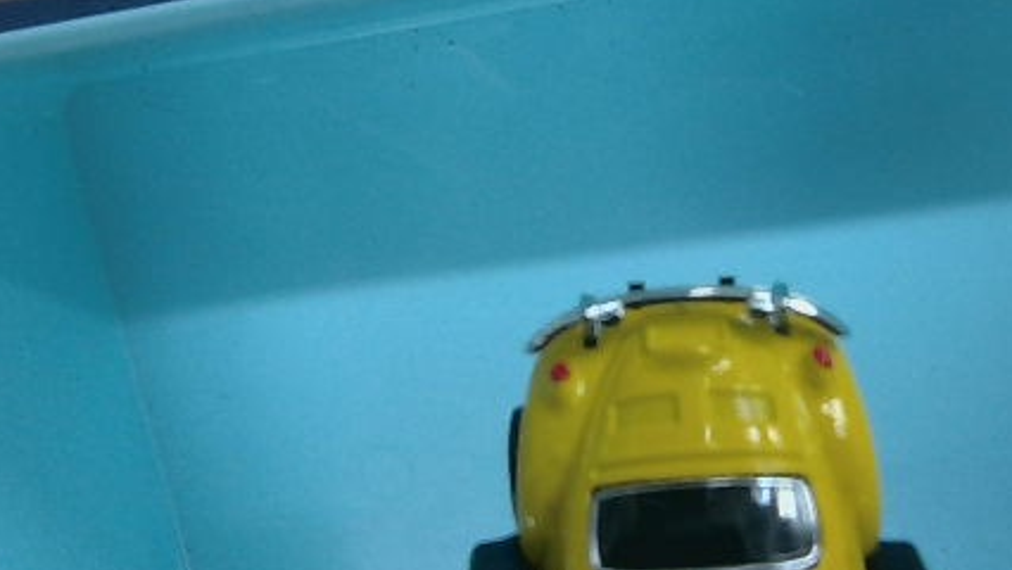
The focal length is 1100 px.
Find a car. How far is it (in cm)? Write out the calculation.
Position in the image: (694, 466)
Opposite edges: (519, 527), (880, 527)
Apparent span = 880 − 519 = 361 px
True span ≈ 4.7 cm
Depth = focal length × true span ÷ apparent span = 1100 × 4.7 ÷ 361 = 14.3 cm
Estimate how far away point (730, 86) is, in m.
0.251
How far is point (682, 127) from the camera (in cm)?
25.5
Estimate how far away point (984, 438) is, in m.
0.264
